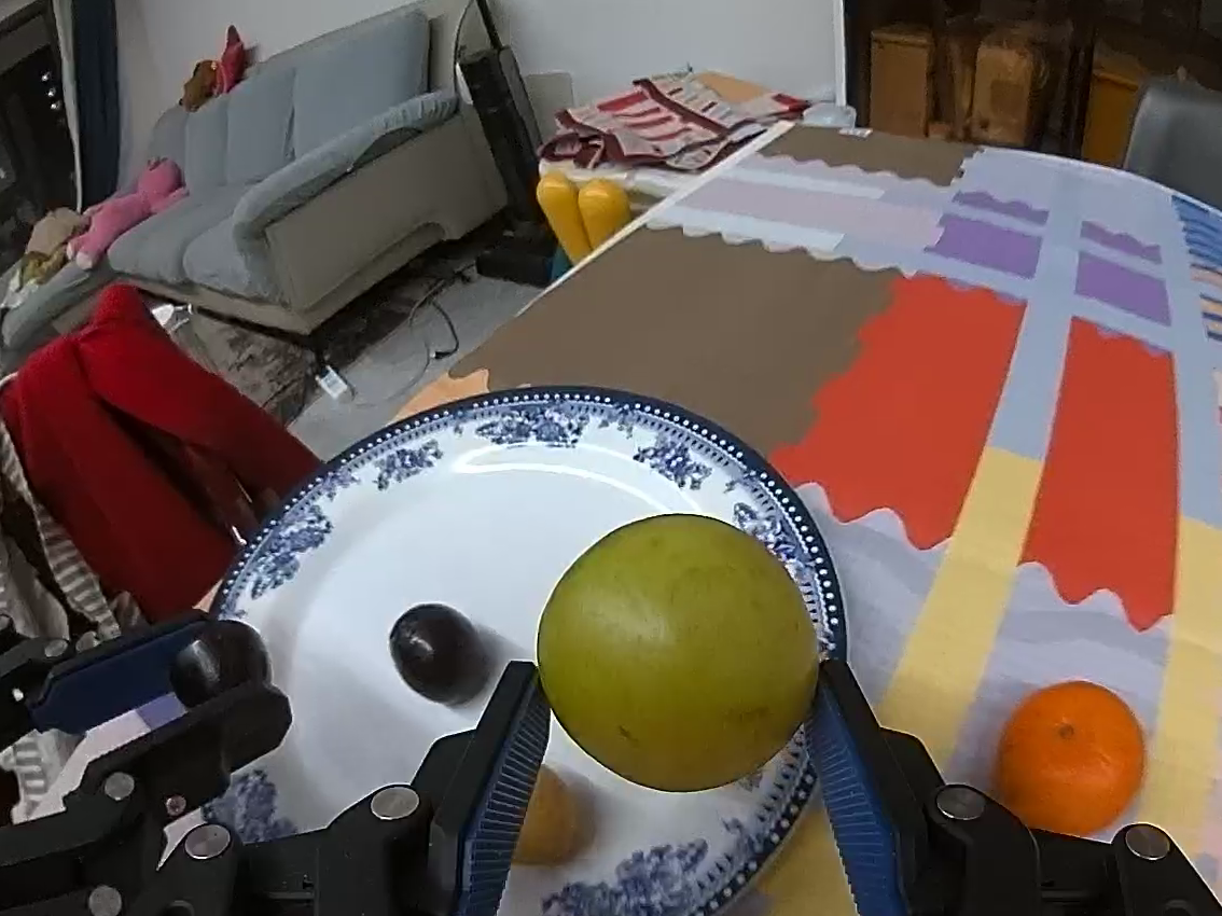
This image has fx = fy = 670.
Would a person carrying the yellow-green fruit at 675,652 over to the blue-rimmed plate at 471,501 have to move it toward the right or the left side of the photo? left
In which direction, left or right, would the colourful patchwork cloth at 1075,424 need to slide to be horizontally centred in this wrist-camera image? left
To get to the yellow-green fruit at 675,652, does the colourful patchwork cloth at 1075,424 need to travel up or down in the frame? down
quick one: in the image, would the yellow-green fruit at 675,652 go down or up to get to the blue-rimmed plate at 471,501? up
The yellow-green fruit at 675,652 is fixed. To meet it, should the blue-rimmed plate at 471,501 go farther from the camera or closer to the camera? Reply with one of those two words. closer
